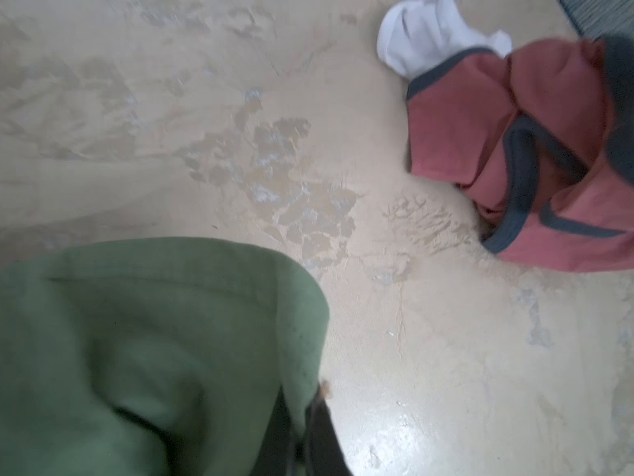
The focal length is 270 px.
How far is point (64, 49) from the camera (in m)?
0.251
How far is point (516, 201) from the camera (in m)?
0.248
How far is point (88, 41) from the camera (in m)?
0.257
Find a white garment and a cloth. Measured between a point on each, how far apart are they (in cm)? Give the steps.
White garment: at (424, 29), depth ≈ 30.9 cm
Cloth: at (524, 124), depth ≈ 22.4 cm
Difference in the image plane ≈ 14.0 cm
Depth difference = 30.9 - 22.4 = 8.5 cm
Total distance = √(difference in the image plane² + depth difference²) = √(14.0² + 8.5²) = 16.4 cm
